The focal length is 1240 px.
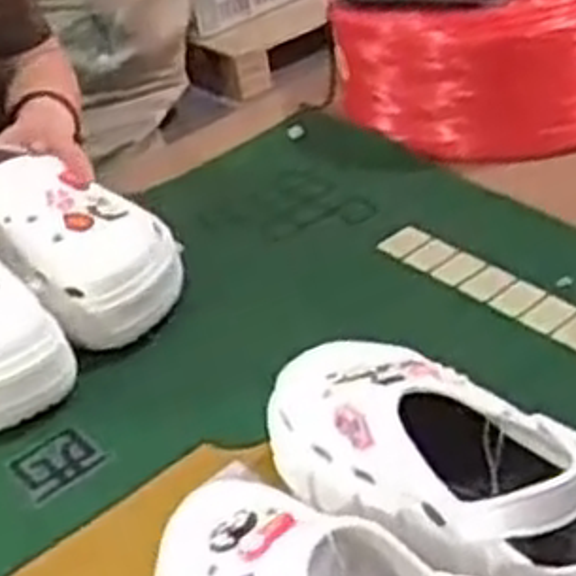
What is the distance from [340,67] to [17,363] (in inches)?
17.27

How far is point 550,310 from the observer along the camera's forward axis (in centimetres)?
91.3

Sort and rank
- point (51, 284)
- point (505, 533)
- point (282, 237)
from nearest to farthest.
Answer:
1. point (505, 533)
2. point (51, 284)
3. point (282, 237)

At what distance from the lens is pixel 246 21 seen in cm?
285.0

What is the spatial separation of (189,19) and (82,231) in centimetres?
169.0

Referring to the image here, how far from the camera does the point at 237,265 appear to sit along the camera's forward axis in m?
1.00

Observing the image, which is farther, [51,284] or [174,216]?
[174,216]

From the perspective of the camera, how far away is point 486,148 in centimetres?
113.9

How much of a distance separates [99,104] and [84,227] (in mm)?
1494

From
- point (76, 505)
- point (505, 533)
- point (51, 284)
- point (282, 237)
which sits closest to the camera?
point (505, 533)

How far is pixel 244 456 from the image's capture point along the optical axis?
2.718ft

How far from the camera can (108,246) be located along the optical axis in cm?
91.9

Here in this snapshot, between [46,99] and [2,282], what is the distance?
404 mm

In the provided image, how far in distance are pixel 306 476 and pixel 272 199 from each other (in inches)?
13.83

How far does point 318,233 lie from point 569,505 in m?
0.44

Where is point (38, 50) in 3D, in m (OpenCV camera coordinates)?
(-0.263, -0.250, 1.306)

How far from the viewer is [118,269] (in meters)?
0.91

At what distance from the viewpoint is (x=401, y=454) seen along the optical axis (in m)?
0.67

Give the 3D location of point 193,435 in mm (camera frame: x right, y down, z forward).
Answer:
(-63, 97, 855)

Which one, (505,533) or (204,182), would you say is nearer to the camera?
(505,533)

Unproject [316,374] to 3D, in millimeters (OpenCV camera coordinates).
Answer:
(17, 51, 753)

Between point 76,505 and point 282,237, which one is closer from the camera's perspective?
point 76,505

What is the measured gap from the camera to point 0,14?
1.27m
